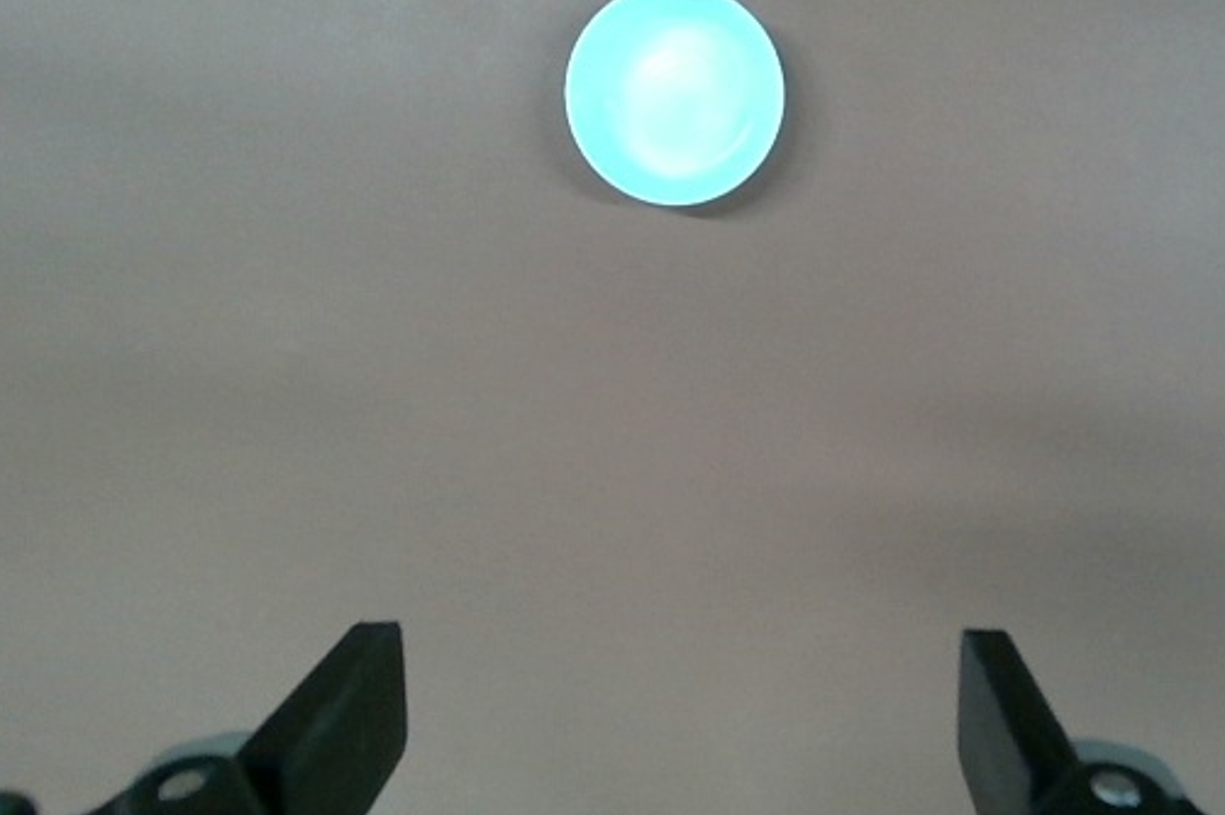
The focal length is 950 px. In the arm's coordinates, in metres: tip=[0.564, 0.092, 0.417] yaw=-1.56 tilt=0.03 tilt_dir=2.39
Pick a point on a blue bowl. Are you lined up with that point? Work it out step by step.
Blue bowl: at (674, 69)
Spot straight below the gripper: (744, 309)
Error right in the image: about -0.038 m
Error up in the image: about 0.141 m
Image right, in the arm's axes = (cos(yaw), sin(yaw)) = (cos(-1.56), sin(-1.56)) = (0.011, -1.000)
Image up, in the arm's axes = (-sin(yaw), cos(yaw)) = (1.000, 0.011)
Move = error right * image right + error up * image up = -0.038 * (0.011, -1.000) + 0.141 * (1.000, 0.011) = (0.141, 0.040) m
Target = tip + move = (0.564, 0.092) + (0.141, 0.040) = (0.705, 0.132) m
Distance to move = sqrt(0.141^2 + 0.040^2) = 0.147 m
Lined up (within 0.02 m)? 0.147 >= 0.02, so no
